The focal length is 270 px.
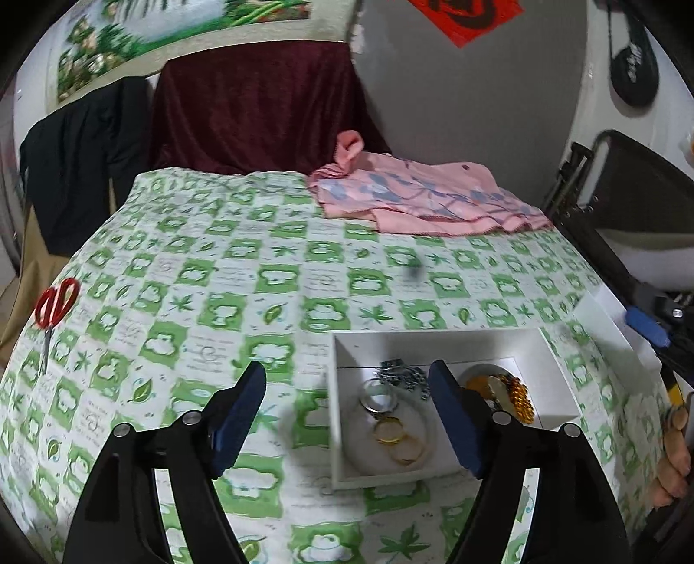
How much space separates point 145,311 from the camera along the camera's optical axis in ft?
0.670

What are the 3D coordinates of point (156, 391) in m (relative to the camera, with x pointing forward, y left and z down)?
(0.153, 0.144, 0.072)

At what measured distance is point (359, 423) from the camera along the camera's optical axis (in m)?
0.165

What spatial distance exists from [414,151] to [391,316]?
609mm

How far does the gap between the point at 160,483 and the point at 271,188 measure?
425 mm

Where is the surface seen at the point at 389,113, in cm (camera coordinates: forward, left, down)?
(58.2, -10.9, -48.1)

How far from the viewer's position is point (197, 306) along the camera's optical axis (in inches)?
8.65

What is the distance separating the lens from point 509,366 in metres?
0.210

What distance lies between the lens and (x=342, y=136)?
44.4 cm

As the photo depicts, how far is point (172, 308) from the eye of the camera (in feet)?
0.699

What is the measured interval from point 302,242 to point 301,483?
25.3 cm

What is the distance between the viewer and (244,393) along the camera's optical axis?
0.089 m

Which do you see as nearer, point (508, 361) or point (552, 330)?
point (508, 361)

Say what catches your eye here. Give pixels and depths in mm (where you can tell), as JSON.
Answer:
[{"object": "chain", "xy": [401, 375]}, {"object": "box", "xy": [560, 378], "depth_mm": 157}, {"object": "beaded bracelet", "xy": [518, 397]}, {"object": "bed", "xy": [269, 278], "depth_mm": 259}]

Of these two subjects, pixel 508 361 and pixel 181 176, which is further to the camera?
pixel 181 176

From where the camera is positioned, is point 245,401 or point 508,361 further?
point 508,361

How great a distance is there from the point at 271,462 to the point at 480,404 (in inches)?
5.04

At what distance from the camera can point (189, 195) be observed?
1.266ft
